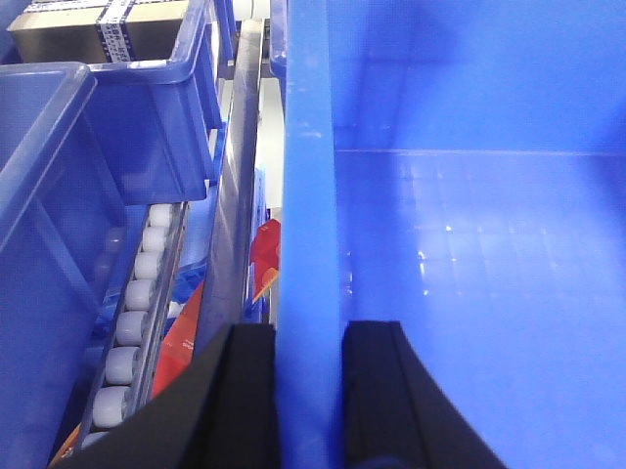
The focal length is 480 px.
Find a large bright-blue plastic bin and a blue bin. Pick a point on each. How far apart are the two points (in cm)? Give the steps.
Large bright-blue plastic bin: at (455, 158), depth ≈ 34.9 cm
Blue bin: at (62, 207), depth ≈ 35.5 cm
Difference across the image ≈ 28.8 cm
Depth difference = 35.5 - 34.9 = 0.6 cm
Total distance = √(difference across the image² + depth difference²) = √(28.8² + 0.6²) = 28.8 cm
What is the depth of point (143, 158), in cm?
48.1
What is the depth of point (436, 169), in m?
0.346
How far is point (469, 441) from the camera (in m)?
0.072
